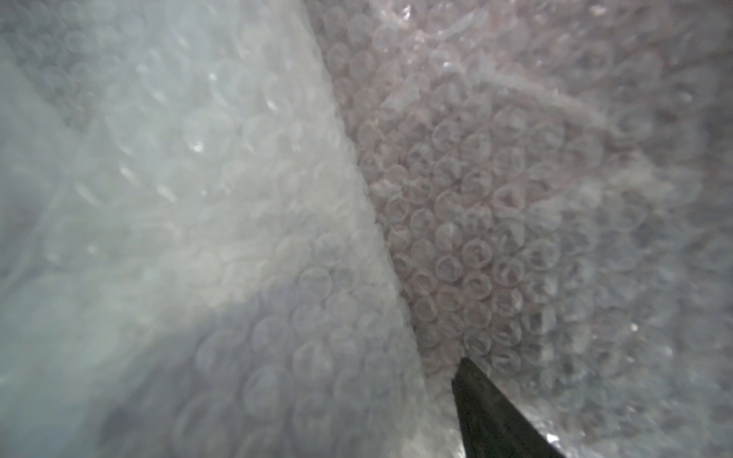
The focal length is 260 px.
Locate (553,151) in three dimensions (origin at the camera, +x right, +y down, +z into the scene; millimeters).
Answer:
(59, -21, 78)

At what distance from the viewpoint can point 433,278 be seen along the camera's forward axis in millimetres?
98

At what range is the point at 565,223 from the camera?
0.263 feet

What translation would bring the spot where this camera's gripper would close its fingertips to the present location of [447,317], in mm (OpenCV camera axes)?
(33, -18, 3)

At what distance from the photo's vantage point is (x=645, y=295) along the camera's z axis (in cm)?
7.6

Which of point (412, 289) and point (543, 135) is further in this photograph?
point (412, 289)

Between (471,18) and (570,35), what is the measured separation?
0.028 m

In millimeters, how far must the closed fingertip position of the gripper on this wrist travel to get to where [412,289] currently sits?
34

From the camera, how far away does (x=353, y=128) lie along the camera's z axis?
97 mm

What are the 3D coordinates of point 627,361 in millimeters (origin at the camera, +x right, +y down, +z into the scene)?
(83, 39, 80)

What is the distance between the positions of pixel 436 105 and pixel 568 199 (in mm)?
50

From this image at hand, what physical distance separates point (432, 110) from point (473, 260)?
0.051 metres

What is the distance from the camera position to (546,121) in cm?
7.8

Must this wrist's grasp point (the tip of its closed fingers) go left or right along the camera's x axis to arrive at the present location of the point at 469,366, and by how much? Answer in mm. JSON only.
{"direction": "right", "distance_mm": 37}

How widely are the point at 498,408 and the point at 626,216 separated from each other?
63mm

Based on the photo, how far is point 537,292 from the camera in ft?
0.281

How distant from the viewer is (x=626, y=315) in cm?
7.8

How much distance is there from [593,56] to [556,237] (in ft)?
0.158

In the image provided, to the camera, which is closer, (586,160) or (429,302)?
(586,160)

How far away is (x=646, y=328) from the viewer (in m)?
0.077

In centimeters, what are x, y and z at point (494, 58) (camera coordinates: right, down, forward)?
(4.2, -4.8, 7.9)

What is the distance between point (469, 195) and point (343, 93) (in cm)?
5.7

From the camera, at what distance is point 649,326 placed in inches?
3.01

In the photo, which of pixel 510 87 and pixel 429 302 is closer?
pixel 510 87
